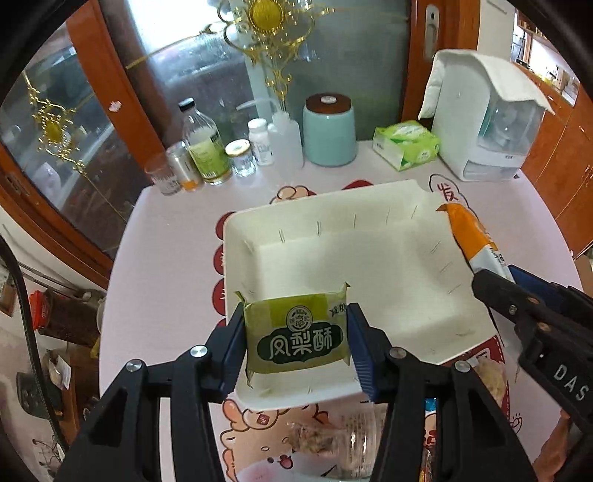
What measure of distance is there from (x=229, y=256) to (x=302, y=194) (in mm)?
208

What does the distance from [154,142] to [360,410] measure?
636 mm

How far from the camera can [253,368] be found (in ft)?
0.317

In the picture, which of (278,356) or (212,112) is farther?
(212,112)

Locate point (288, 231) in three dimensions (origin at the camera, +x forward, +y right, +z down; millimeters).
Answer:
(349, -10, -30)

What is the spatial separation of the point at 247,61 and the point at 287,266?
0.406m

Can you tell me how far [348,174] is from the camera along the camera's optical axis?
1.436 ft

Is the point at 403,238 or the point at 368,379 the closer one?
the point at 368,379

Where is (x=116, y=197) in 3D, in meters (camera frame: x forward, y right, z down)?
(1.159, -1.206, -0.366)

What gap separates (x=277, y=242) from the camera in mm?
365

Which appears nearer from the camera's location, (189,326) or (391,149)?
(189,326)

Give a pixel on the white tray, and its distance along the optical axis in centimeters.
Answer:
[408,229], 35.2 centimeters

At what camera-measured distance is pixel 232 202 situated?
0.436m

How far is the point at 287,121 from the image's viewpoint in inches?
14.51

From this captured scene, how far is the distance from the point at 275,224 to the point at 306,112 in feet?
0.753

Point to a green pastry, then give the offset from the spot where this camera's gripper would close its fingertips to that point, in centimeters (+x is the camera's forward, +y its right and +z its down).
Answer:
[298,339], offset (-2.7, 0.2, 0.7)

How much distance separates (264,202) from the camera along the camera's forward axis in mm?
423

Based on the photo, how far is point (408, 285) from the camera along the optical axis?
0.309m

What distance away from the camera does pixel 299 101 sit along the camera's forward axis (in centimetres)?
42.7
